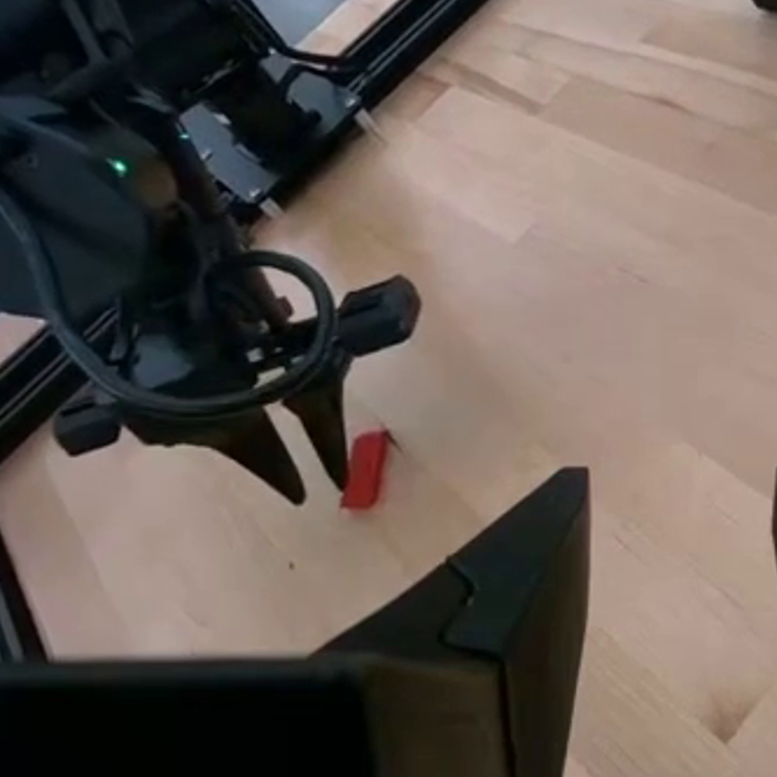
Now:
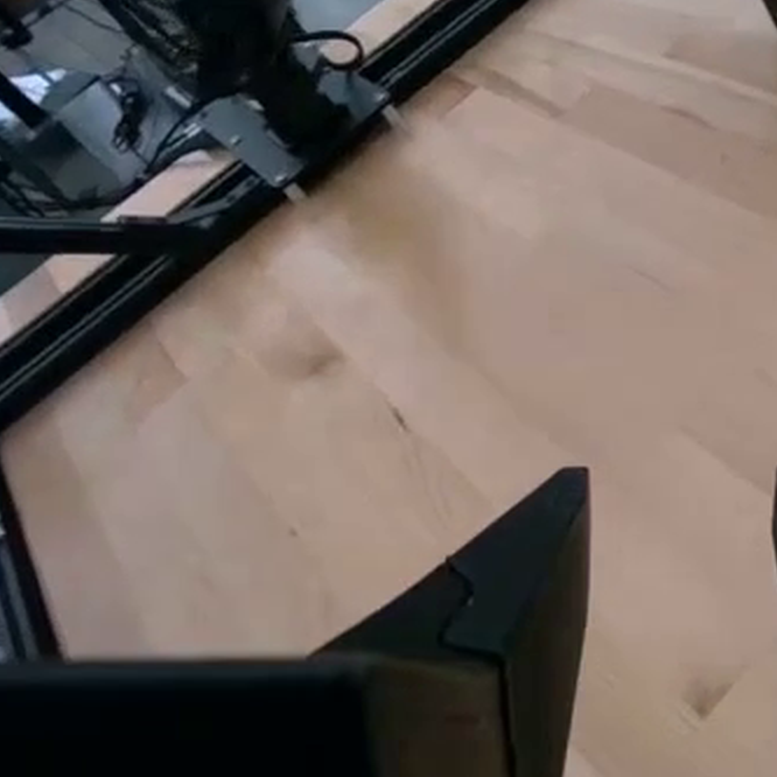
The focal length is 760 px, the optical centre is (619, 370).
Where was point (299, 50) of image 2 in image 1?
[266, 59]
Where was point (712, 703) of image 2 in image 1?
[733, 728]
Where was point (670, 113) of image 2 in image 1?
[651, 102]
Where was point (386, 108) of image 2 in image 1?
[358, 113]
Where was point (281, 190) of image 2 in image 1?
[256, 205]
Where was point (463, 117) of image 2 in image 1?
[438, 118]
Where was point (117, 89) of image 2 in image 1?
hidden
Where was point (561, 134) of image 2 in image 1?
[539, 130]
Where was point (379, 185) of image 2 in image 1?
[356, 194]
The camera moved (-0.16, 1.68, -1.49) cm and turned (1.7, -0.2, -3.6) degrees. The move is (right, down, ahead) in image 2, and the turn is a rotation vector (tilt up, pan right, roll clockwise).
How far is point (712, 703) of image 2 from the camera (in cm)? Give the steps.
Same point in image 1: (733, 728)
Lens distortion: small
With the camera's turn undone = (733, 728) rotated by (-1.7, 0.2, 3.6) degrees = (714, 763)
Shift in y = 763 - 703 = 60 px
Pixels from centre = 763 - 370 = 393 px
Depth = (focal length * move down - pixels from centre * move ahead) / shift = (760 * 1.68 - 393 * (-1.49)) / 60 = (1276.8 - (-585.57)) / 60 = 1862.37 / 60 = 31.0 cm
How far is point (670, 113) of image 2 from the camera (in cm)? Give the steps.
Same point in image 1: (651, 102)
Lens distortion: small
With the camera's turn undone = (651, 102) rotated by (-1.7, 0.2, 3.6) degrees = (669, 130)
Shift in y = 130 - 113 = 17 px
Pixels from centre = 130 - 370 = -240 px
Depth = (focal length * move down - pixels from centre * move ahead) / shift = (760 * 1.68 - (-240) * (-1.49)) / 17 = (1276.8 - 357.6) / 17 = 919.2 / 17 = 54.1 cm
